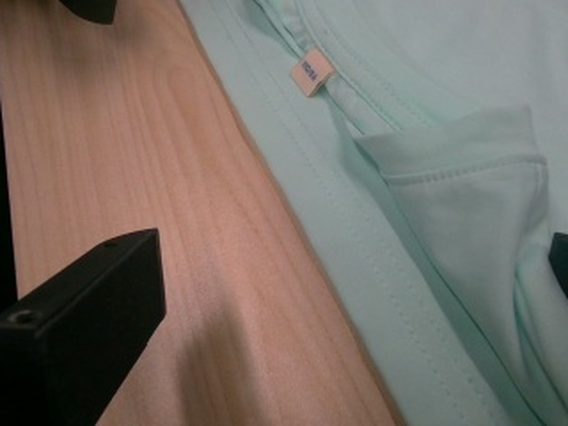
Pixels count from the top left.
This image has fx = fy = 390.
Compute the depth of the spot at pixel (50, 208) in camera coordinates. No need to be exact. Answer: 13 centimeters
How far from the spot at pixel (94, 336) is the spot at pixel (334, 309)? No need to be exact. Answer: 6 centimeters
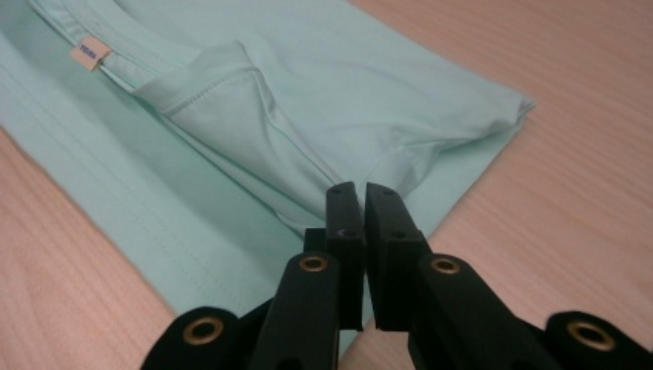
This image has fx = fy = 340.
Compute the depth of the spot at pixel (42, 326) in camera coordinates. No need to be exact. Answer: 11 centimeters
How far from the spot at pixel (522, 227) is the spot at pixel (641, 181)? No need to be exact. Answer: 9 centimeters
